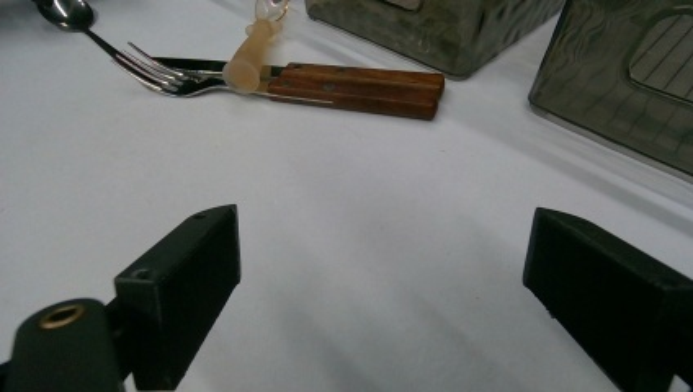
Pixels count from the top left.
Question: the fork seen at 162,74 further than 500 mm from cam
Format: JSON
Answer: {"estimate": false}

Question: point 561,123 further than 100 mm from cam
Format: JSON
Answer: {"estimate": true}

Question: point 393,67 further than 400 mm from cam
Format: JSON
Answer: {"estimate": false}

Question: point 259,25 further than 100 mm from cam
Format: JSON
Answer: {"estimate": true}

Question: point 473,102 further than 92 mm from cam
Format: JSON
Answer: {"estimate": true}

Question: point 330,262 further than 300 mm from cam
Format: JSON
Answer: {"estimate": false}

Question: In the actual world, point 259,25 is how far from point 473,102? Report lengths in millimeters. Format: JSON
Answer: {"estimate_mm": 158}

